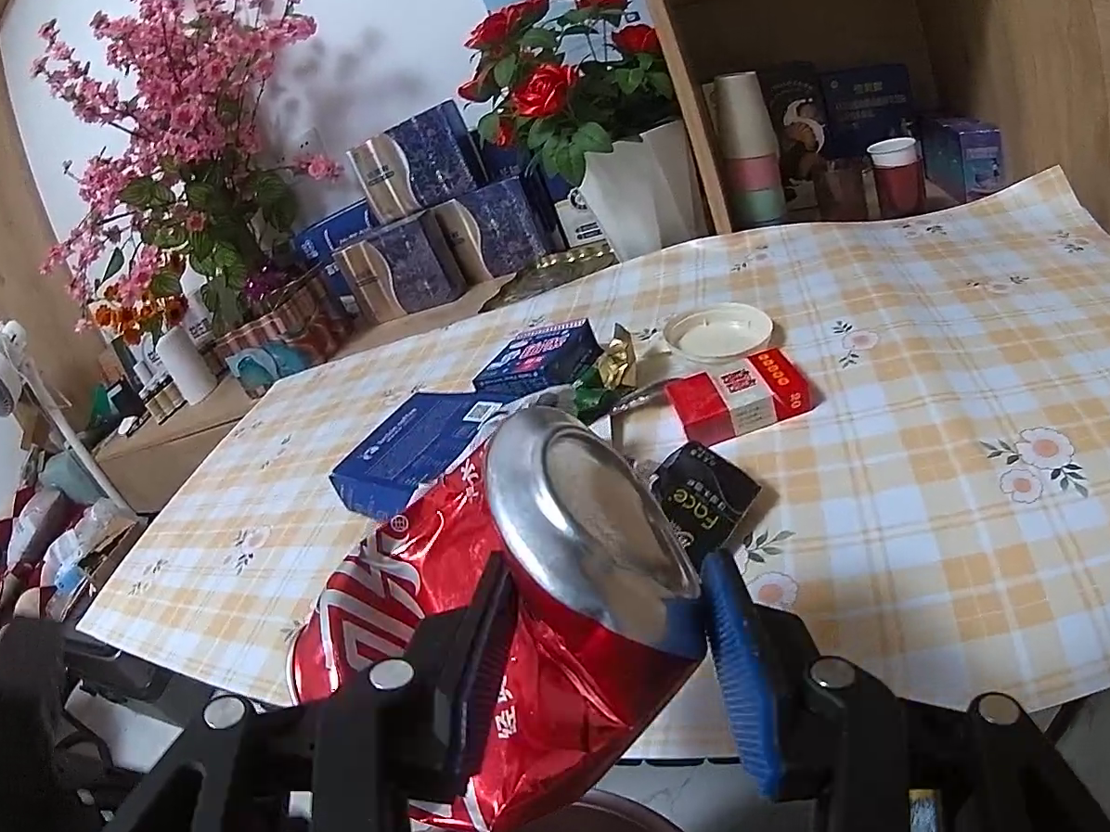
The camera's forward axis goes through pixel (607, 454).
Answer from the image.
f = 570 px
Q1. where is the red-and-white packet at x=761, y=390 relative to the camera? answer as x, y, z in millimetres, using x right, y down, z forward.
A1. [99, -23, 367]

